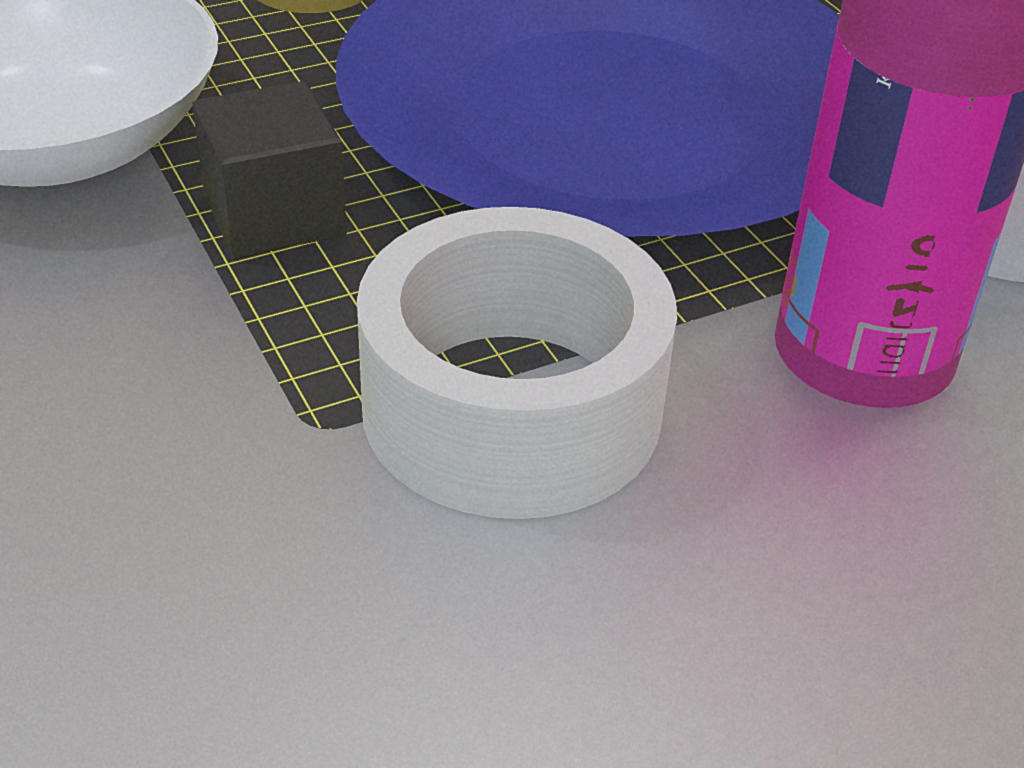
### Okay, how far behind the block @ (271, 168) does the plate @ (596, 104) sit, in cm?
10.6 centimeters.

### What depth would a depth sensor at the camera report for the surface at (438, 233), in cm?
50.0 centimeters.

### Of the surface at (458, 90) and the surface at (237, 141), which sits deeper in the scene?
The surface at (458, 90).

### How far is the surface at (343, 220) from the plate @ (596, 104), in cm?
14.2 centimeters.

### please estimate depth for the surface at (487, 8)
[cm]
69.2 centimeters.

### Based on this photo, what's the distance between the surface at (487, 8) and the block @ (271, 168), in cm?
19.6 centimeters.

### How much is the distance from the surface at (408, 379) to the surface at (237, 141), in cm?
14.8 centimeters.

